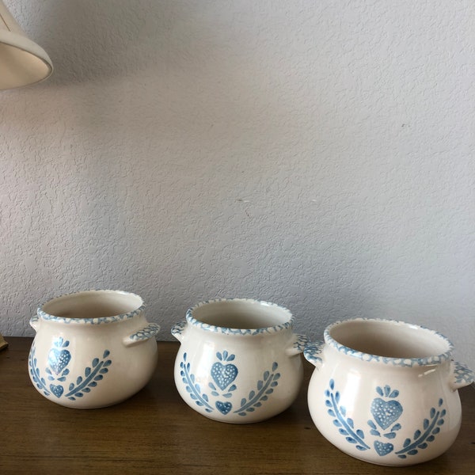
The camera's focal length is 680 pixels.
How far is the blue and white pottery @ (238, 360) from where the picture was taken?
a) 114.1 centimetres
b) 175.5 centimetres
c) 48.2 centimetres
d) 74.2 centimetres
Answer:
d) 74.2 centimetres
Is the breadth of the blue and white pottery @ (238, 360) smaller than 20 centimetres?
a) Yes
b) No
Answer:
a) Yes
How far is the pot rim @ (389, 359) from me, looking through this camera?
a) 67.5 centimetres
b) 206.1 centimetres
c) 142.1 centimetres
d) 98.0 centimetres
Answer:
a) 67.5 centimetres
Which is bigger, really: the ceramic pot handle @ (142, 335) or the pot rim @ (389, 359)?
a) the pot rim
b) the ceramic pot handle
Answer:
a) the pot rim
